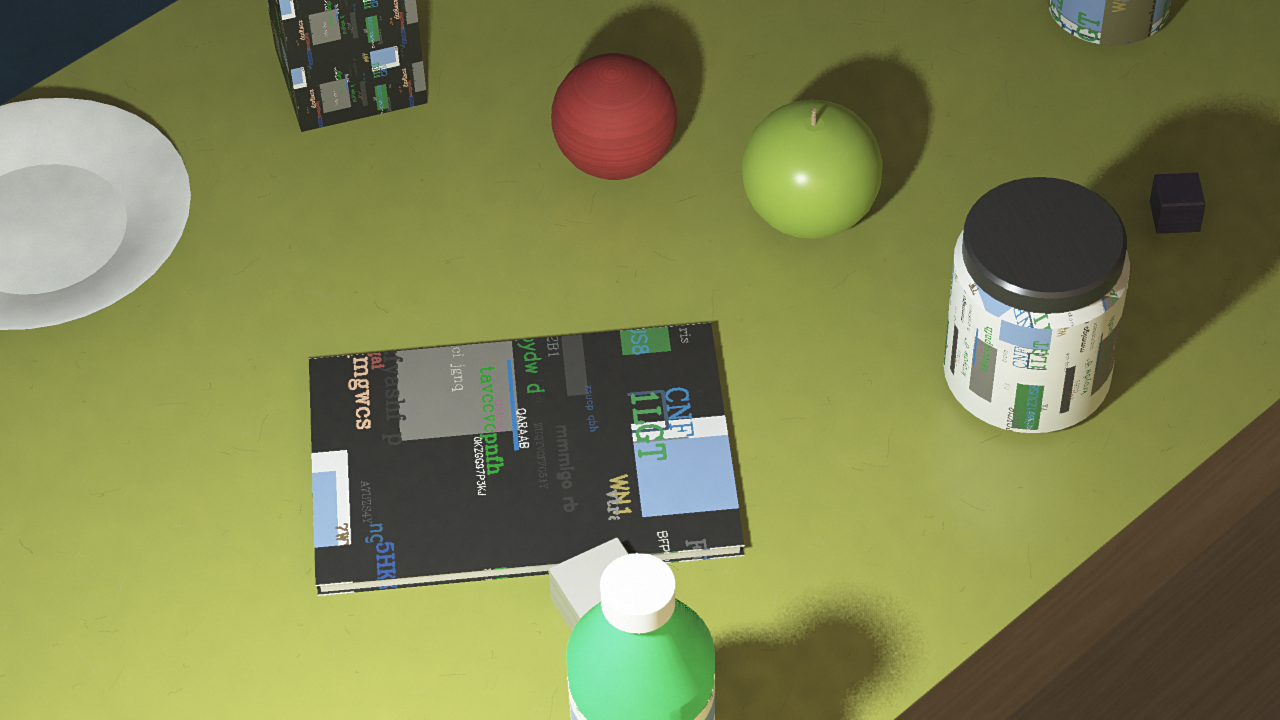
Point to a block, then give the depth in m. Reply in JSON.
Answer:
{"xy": [1177, 203], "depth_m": 1.441}

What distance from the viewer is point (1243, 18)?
1558mm

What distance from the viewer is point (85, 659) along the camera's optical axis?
130.6cm

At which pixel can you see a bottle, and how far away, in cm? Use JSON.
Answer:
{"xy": [640, 650], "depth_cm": 113.2}

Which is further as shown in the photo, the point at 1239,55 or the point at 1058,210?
the point at 1239,55

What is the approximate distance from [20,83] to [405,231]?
1.304m

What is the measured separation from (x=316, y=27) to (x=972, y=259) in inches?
15.01

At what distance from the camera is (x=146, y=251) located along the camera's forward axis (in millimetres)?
1449

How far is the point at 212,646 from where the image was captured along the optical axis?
1.309 metres

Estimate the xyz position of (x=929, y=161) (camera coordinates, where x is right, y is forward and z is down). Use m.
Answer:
(0.155, 1.495, -0.106)

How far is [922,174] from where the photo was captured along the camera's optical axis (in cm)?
148.9

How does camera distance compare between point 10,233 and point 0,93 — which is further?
point 0,93

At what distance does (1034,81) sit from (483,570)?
1.435 ft

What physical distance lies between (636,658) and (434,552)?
0.220 m

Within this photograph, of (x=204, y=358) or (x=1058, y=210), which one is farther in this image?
(x=204, y=358)

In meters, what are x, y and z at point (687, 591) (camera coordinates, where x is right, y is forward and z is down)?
(0.023, 1.323, 0.110)

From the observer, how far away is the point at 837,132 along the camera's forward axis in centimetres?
142.0

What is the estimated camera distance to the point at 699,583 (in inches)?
52.19

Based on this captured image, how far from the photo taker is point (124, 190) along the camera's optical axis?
4.880ft
